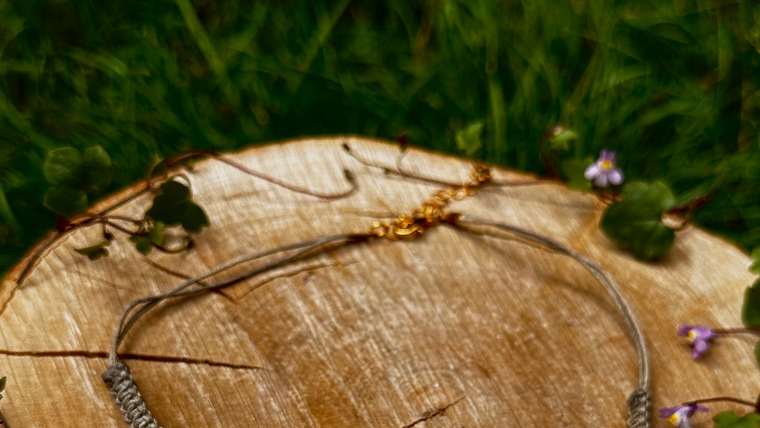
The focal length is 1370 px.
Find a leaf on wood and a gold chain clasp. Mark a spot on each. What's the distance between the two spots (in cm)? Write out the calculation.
Leaf on wood: at (641, 220), depth ≈ 37.0 cm
Gold chain clasp: at (431, 208), depth ≈ 37.8 cm
Gap in the image plane ≈ 5.7 cm
Depth gap = 37.8 - 37.0 = 0.8 cm
Total distance = √(gap in the image plane² + depth gap²) = √(5.7² + 0.8²) = 5.8 cm
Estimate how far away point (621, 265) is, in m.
0.37
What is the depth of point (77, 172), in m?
0.35
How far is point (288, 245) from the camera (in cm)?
36.2
